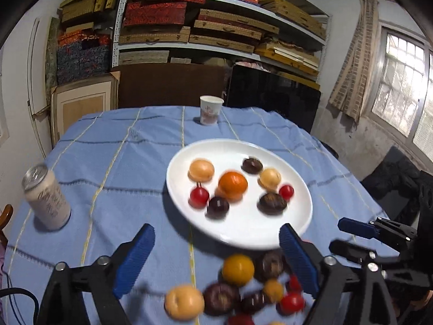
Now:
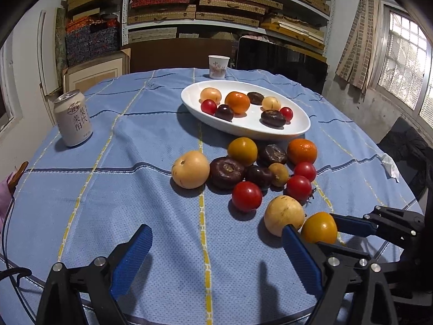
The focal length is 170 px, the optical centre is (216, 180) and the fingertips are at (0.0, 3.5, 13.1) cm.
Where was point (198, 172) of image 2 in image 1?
[193, 311]
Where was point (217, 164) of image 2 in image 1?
[212, 295]
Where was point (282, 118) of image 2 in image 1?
[282, 205]
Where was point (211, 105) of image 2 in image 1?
[203, 196]
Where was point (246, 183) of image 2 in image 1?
[240, 321]
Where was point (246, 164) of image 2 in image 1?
[240, 285]
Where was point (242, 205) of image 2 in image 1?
out of view
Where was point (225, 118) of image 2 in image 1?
[218, 217]
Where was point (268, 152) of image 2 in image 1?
[264, 266]
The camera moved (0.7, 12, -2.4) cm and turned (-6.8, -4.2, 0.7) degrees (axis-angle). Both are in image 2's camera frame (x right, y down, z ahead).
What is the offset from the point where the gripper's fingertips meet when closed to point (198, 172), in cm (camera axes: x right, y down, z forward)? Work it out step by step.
Match in image 1: (193, 311)
Lens distortion: too large to triangulate
Depth ~ 16.9 cm
Right of the camera = (x - centre x) * depth / focal length = (198 - 216) * 16.9 / 170 = -1.8 cm
Down from the camera = (y - centre y) * depth / focal length = (172 - 180) * 16.9 / 170 = -0.8 cm
Offset = (right, down, depth) - fingertips = (-1.8, -0.8, 16.9) - (0.0, 3.5, 13.1) = (-1.8, -4.3, 3.8) cm
Is that point where the fingertips would close? no
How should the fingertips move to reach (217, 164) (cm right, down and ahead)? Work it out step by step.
Match in image 1: (212, 295)
Lens distortion: too large to triangulate
Depth ~ 18.7 cm
Right of the camera = (x - centre x) * depth / focal length = (217 - 216) * 18.7 / 170 = 0.1 cm
Down from the camera = (y - centre y) * depth / focal length = (164 - 180) * 18.7 / 170 = -1.8 cm
Offset = (right, down, depth) - fingertips = (0.1, -1.8, 18.7) - (0.0, 3.5, 13.1) = (0.1, -5.3, 5.6) cm
Is that point where the fingertips would close? no
